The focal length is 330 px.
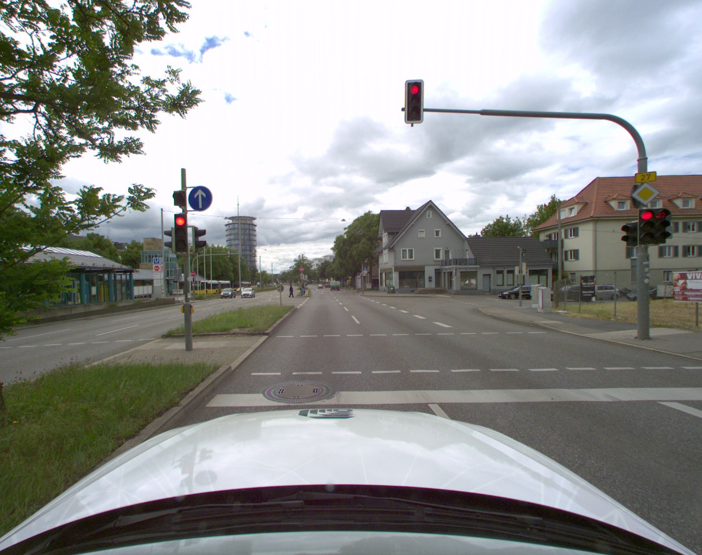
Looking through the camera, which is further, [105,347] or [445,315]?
[445,315]

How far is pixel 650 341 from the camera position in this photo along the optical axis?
28.1 feet

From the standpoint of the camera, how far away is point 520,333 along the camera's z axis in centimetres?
1039

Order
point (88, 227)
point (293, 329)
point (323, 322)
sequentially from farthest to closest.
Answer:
point (323, 322) → point (293, 329) → point (88, 227)

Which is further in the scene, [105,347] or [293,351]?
[105,347]

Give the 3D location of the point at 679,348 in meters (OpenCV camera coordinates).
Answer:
(7.09, 1.53, 7.86)

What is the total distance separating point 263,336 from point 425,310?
11.4 metres

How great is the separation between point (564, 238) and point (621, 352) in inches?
1801

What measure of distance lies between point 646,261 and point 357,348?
45509 millimetres

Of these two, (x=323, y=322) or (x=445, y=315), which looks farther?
(x=445, y=315)

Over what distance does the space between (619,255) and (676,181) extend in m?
14.9

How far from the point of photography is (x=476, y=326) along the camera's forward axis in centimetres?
1201

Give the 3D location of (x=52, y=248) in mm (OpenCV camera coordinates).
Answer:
(-3150, -302, 3213)

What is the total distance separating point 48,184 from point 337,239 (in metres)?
59.5

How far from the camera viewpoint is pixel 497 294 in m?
41.3

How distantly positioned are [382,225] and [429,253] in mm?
9611

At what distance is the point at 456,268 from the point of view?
134 ft

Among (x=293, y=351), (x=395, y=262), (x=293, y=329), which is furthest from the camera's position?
(x=395, y=262)

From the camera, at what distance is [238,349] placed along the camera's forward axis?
7525 millimetres

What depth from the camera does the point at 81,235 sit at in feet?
11.0

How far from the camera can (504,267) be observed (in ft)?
136

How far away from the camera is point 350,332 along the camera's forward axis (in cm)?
1040

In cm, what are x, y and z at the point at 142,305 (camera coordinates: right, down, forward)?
(-1744, 232, 2601)
